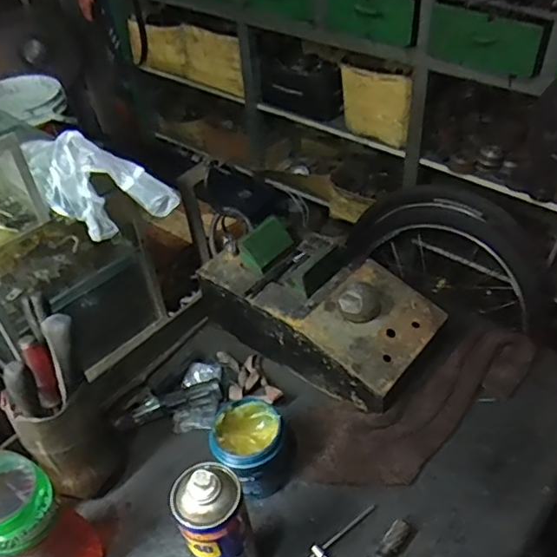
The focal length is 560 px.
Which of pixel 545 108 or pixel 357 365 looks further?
pixel 357 365

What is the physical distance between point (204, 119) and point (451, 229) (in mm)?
1132

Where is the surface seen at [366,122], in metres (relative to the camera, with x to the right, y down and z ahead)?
(0.261, -0.456, 1.650)

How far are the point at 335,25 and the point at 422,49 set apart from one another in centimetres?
30.8

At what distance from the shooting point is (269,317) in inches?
31.33

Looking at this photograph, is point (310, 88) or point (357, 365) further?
point (310, 88)

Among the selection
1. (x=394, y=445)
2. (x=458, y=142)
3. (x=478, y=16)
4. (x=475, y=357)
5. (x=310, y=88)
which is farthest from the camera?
(x=310, y=88)

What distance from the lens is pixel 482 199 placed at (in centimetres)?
150.9

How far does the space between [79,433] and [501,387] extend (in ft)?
1.89

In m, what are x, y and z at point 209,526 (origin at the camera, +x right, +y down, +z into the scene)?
(-0.061, 0.221, 0.491)

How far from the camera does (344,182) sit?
182.0 centimetres

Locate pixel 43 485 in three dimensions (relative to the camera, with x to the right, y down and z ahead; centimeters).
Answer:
(-22.4, 19.9, 54.1)

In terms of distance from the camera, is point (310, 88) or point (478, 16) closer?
point (478, 16)

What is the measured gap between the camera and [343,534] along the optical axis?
660 mm

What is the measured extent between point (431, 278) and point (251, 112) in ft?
2.72

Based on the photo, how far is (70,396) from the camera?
2.084 ft

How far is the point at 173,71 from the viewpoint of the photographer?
2.06m

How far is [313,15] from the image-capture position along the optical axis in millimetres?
1563

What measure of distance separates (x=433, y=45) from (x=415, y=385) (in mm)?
931

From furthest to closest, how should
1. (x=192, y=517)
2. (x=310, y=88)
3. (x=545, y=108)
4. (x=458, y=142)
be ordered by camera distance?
1. (x=310, y=88)
2. (x=458, y=142)
3. (x=545, y=108)
4. (x=192, y=517)

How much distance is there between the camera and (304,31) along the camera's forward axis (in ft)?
5.27

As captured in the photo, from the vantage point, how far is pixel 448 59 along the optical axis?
1.35 meters

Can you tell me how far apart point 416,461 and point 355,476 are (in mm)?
85
